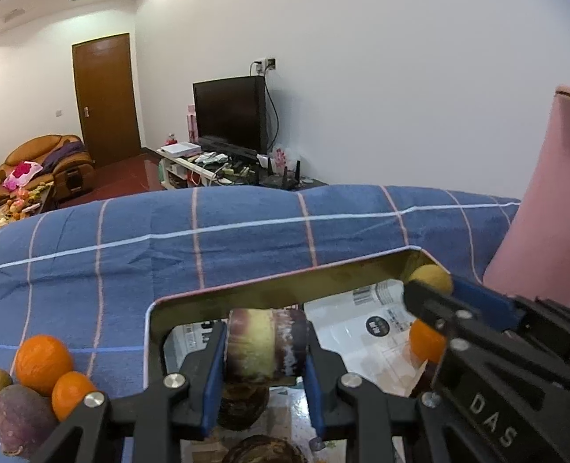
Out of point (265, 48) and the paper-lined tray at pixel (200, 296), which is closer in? the paper-lined tray at pixel (200, 296)
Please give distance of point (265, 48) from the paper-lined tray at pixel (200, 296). 161.3 centimeters
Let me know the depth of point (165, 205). 21.4 centimeters
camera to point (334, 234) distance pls 21.9 centimeters
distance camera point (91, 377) 12.9 centimeters
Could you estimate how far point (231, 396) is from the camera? 11.5 centimeters
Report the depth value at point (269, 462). 8.5 centimeters
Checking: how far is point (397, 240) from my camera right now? 22.7 centimeters
